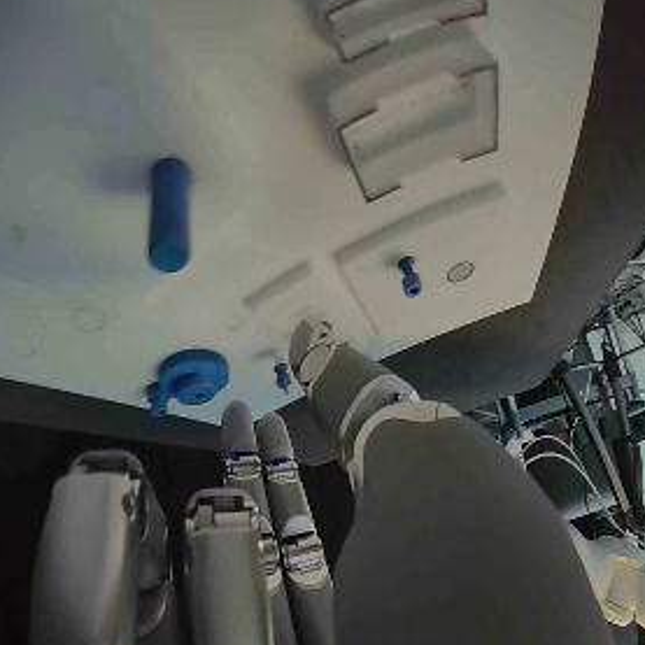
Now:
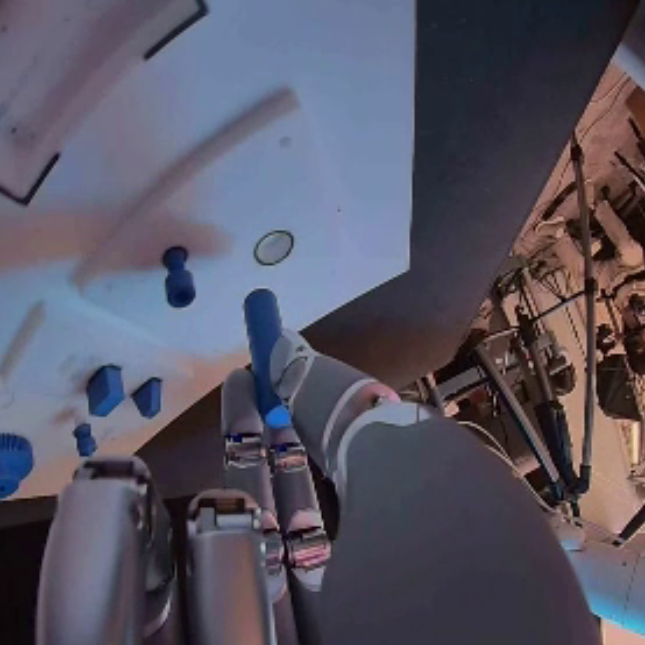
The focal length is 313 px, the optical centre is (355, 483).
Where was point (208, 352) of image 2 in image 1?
[386, 334]
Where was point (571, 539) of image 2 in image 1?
[634, 559]
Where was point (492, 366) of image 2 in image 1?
[577, 396]
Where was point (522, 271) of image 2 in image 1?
[608, 308]
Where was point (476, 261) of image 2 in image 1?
[577, 302]
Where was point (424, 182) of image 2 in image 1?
[554, 245]
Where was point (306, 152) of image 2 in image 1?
[496, 220]
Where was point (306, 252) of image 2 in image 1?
[474, 280]
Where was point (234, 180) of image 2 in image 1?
[456, 228]
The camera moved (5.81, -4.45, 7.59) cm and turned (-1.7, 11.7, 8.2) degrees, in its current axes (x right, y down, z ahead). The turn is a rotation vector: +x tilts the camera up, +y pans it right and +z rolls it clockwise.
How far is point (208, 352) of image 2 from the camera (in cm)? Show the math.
Match in image 1: (386, 334)
Lens distortion: too large to triangulate
Depth by eye ≈ 19.8 cm
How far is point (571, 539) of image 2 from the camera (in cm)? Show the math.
Match in image 1: (634, 559)
Lens distortion: too large to triangulate
Depth by eye ≈ 41.5 cm
